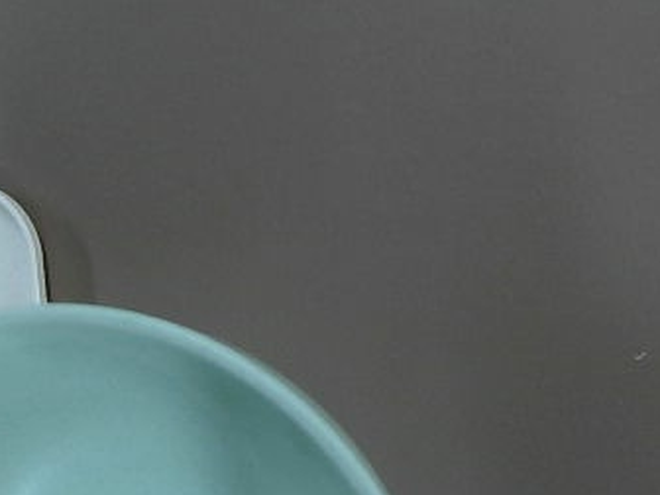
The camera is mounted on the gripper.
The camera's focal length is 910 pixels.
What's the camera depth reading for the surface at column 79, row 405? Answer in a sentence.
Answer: In camera coordinates, the surface at column 79, row 405 has a depth of 20.9 centimetres.
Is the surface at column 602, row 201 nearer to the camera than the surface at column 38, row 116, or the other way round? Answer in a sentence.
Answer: Of the surface at column 602, row 201 and the surface at column 38, row 116, the one nearer the lens is the surface at column 602, row 201.
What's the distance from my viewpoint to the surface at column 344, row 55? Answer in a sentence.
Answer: The camera sees the surface at column 344, row 55 at a depth of 34.6 centimetres.
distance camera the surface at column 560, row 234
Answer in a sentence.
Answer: In this image, the depth of the surface at column 560, row 234 is roughly 33.1 centimetres.
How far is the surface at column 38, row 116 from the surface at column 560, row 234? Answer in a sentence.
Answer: Taking depth into account, the surface at column 38, row 116 and the surface at column 560, row 234 are 21.9 centimetres apart.
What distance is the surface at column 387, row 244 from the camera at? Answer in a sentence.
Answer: The distance from the camera to the surface at column 387, row 244 is 34.8 centimetres.
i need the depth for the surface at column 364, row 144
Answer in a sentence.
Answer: The camera sees the surface at column 364, row 144 at a depth of 34.7 centimetres.
